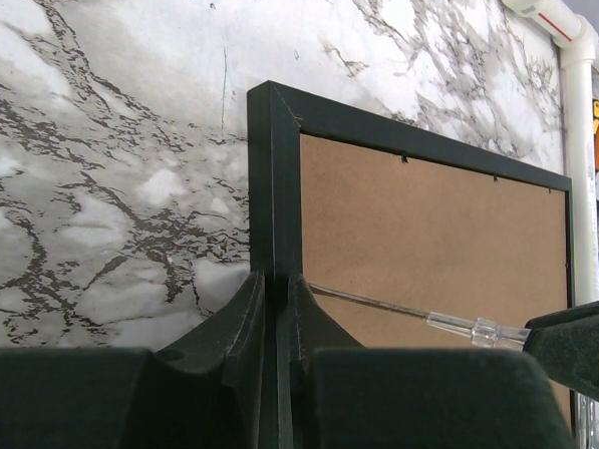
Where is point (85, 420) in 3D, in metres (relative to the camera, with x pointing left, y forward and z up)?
(0.017, 0.030, -0.016)

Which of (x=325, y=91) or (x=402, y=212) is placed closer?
(x=325, y=91)

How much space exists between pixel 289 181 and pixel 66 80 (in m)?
0.080

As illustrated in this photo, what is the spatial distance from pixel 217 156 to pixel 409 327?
0.148 meters

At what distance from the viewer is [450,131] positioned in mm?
278

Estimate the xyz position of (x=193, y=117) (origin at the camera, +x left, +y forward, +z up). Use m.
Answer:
(0.039, 0.142, 0.039)

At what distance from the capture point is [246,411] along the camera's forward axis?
0.093 meters

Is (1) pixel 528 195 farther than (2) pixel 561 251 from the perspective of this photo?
No

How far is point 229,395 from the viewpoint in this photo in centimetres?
6.9

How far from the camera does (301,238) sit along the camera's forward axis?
0.159 m

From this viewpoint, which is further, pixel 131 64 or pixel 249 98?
pixel 249 98

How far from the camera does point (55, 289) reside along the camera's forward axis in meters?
0.111

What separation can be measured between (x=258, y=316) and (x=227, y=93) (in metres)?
0.088

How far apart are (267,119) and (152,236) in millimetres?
61

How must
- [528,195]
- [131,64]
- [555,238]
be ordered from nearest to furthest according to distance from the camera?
[131,64] < [528,195] < [555,238]

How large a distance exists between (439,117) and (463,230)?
78 millimetres

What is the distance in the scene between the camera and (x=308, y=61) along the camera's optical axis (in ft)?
0.604

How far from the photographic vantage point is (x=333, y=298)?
17.8 centimetres

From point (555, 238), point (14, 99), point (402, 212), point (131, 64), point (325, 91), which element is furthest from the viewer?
point (555, 238)

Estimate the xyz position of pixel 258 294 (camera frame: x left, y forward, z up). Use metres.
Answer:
(0.013, 0.121, -0.022)

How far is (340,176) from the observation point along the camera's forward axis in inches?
7.05

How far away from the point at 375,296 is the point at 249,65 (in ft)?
0.408

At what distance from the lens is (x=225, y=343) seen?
82 mm
